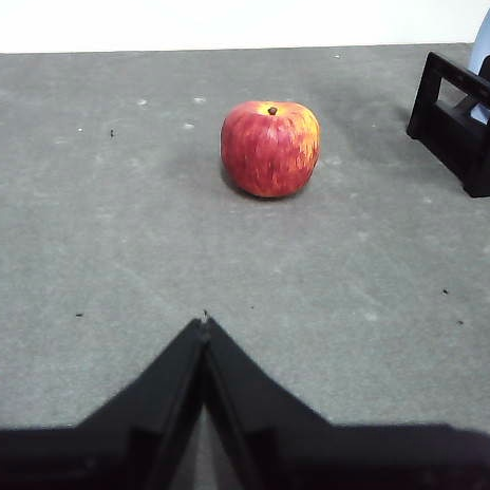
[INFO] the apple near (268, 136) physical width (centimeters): 7.3
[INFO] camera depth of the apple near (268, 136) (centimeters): 33.8
